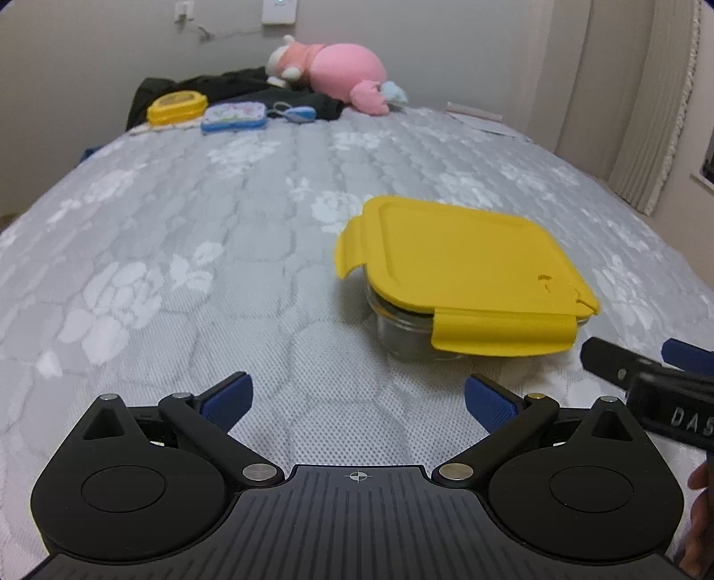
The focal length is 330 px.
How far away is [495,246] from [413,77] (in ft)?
3.900

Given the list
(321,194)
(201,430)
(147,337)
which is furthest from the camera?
(321,194)

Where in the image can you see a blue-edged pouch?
(234, 115)

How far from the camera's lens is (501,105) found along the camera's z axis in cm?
118.1

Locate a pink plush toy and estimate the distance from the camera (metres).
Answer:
[339, 70], 0.822 metres

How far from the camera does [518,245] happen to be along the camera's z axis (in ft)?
0.865

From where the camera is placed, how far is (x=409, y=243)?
9.32 inches

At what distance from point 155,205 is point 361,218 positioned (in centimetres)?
28.2

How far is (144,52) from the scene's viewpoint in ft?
2.781

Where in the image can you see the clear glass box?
[401, 330]

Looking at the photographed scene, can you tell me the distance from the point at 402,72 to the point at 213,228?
1156 mm

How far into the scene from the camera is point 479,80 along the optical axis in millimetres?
1113

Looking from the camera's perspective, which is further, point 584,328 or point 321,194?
point 321,194

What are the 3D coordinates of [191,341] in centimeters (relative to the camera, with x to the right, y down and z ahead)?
(-12.0, 3.2, 21.7)

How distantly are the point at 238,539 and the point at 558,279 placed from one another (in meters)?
0.269

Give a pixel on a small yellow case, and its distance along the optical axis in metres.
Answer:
[176, 105], 0.616 metres

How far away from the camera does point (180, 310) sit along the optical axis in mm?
236

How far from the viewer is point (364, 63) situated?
0.843 metres

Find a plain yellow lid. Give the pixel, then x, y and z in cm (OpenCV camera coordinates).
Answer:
(459, 258), at (7.2, -2.7, 23.1)

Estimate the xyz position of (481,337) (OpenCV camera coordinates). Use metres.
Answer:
(0.074, 0.024, 0.190)

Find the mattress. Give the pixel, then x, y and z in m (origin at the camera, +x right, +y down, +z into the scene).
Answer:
(223, 249), at (-0.130, -0.046, 0.302)

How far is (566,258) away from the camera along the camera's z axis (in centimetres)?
25.6

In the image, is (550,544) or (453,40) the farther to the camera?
(453,40)
